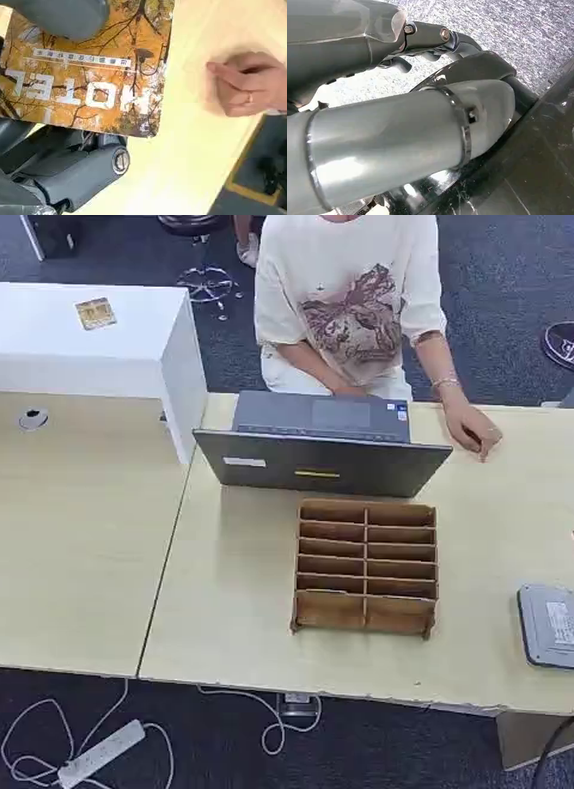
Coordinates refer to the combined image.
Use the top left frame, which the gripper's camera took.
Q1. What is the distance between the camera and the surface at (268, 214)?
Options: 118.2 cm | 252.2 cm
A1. 252.2 cm

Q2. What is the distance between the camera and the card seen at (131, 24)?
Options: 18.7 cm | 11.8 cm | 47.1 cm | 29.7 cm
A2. 11.8 cm

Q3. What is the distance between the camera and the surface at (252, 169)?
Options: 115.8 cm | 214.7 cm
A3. 214.7 cm

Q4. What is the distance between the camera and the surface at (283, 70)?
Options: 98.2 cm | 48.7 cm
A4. 48.7 cm

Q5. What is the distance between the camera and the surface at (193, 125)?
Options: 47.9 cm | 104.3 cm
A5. 47.9 cm

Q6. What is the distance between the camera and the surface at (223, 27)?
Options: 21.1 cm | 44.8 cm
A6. 44.8 cm

